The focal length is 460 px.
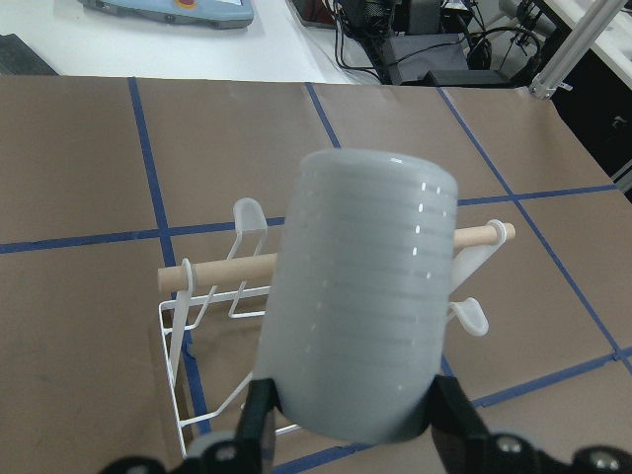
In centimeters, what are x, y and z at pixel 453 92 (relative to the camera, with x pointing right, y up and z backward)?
(22.9, 24.5, -77.7)

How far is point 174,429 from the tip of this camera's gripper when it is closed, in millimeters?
253

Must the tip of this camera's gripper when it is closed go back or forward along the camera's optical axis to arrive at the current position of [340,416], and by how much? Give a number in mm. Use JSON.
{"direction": "back", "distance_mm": 29}

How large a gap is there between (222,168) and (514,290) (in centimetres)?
37.6

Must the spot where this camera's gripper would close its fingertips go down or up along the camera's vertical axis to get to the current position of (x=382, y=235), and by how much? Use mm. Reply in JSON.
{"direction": "up", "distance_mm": 58}

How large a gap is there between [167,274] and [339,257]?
0.14 m

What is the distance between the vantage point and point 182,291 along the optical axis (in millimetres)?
246

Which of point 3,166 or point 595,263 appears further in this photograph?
point 595,263

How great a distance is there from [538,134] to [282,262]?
2.489ft

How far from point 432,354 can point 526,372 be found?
16.09 inches

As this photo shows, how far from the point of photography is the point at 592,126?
138.9 centimetres

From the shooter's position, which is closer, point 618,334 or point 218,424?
point 218,424

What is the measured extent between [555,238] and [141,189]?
0.53 metres

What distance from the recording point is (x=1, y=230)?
1.353 feet

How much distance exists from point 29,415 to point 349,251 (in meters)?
0.33

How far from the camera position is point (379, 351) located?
13.0 centimetres

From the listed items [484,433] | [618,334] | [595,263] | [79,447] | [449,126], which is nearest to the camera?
[484,433]

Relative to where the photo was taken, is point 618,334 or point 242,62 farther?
point 242,62

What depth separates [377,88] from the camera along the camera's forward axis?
71.8 cm

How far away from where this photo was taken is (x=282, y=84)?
2.150 ft

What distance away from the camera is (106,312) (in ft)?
1.30

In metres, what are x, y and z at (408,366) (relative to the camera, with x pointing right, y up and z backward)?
(0.026, -0.038, -0.133)

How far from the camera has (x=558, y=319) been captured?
0.54 m

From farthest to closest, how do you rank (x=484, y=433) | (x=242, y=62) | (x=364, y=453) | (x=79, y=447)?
(x=242, y=62)
(x=364, y=453)
(x=79, y=447)
(x=484, y=433)

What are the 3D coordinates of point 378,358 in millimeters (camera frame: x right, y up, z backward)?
(17, -34, -130)

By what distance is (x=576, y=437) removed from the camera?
0.46m

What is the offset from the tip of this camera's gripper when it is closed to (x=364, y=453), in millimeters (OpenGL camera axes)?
(28, -126, -230)
